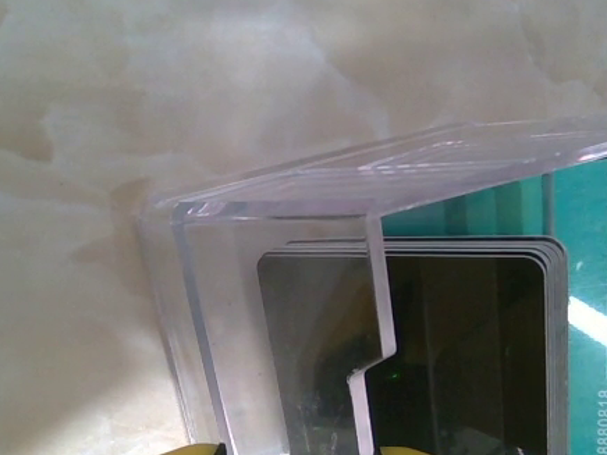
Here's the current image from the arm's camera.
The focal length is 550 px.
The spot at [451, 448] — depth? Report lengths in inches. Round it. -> 4 in
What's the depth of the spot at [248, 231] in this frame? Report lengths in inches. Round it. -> 4 in
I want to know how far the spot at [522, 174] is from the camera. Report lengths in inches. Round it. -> 4 in
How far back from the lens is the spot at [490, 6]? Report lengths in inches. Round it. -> 6 in
